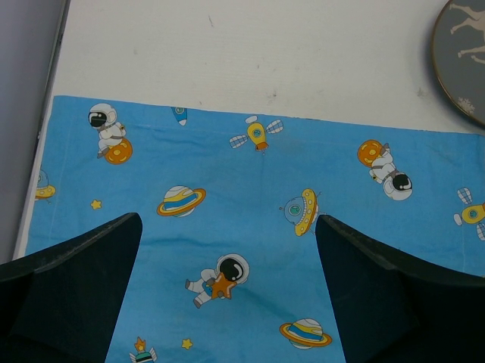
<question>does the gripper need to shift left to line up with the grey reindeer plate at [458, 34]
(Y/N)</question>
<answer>N.</answer>
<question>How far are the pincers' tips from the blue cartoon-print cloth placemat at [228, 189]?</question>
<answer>210 millimetres.</answer>
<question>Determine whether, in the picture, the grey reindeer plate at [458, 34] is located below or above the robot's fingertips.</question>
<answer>Above.</answer>
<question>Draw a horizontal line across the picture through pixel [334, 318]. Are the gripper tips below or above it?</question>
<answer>Above.</answer>
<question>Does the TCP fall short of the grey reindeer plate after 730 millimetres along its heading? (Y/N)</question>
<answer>N.</answer>
